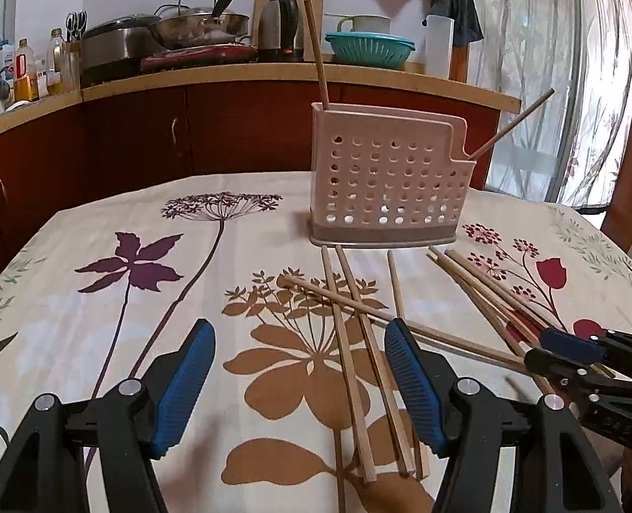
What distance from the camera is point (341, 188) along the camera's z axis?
0.307m

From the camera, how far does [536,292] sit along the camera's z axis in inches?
11.43

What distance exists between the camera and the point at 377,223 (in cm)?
33.1

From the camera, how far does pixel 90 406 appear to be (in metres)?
0.068

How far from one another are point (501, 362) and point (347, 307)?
0.470ft

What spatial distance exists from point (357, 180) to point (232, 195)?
224 mm

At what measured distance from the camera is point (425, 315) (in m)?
0.263

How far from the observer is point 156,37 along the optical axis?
0.683 meters

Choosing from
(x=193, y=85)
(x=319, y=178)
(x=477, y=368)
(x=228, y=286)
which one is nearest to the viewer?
(x=477, y=368)

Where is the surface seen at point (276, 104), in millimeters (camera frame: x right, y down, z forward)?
(-83, -330, 626)

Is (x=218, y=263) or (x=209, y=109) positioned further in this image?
(x=209, y=109)

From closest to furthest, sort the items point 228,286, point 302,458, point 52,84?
point 302,458
point 228,286
point 52,84

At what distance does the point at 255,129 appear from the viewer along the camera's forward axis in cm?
66.3

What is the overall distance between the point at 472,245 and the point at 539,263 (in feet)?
0.331

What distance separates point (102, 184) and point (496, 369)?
1.017 metres

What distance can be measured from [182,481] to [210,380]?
0.076m

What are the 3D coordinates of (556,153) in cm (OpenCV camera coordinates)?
(126.3, -51.8, 122.0)

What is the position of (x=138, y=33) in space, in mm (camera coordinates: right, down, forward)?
(-566, -721, 706)

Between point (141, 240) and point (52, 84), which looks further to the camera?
point (52, 84)

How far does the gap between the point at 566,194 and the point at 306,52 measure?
5.021 feet

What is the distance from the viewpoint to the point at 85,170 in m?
0.709

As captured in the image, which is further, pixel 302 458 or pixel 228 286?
pixel 228 286

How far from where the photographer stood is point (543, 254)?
1.166 feet
